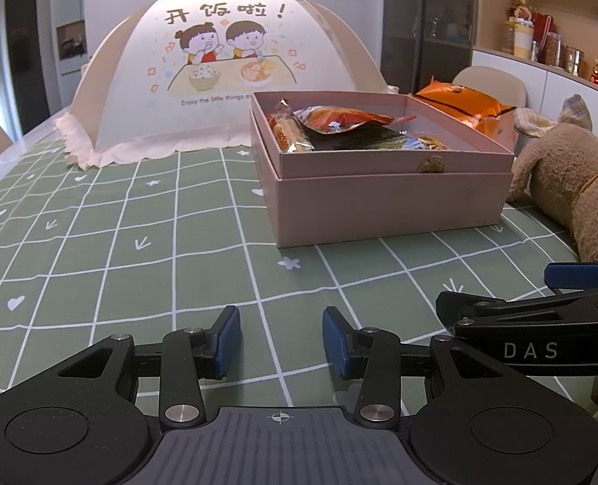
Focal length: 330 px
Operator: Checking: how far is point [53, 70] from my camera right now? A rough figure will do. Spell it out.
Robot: One hundred eight inches
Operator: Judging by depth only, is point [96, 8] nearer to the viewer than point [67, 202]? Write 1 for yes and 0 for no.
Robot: 0
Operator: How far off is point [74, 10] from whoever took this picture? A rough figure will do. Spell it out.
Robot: Ninety-seven inches
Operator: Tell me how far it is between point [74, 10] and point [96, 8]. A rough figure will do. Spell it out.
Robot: Ninety-two inches
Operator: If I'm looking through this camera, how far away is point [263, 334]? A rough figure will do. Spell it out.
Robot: Seven inches
